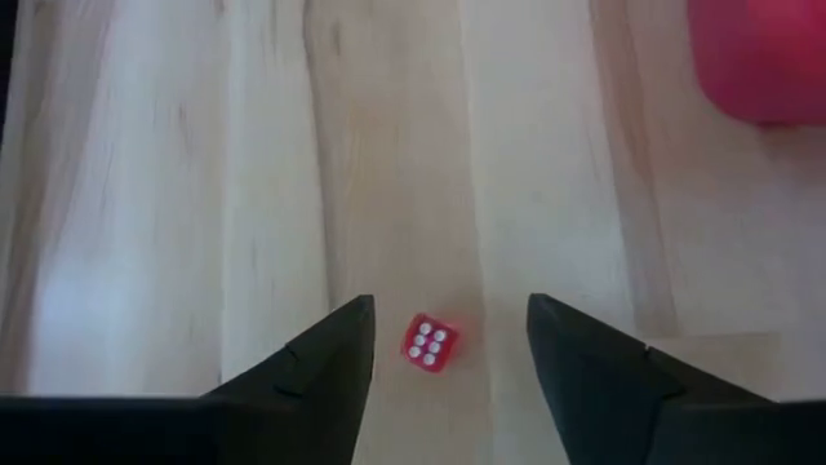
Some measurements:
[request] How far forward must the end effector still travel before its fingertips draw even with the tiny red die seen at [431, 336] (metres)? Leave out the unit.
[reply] 0.010
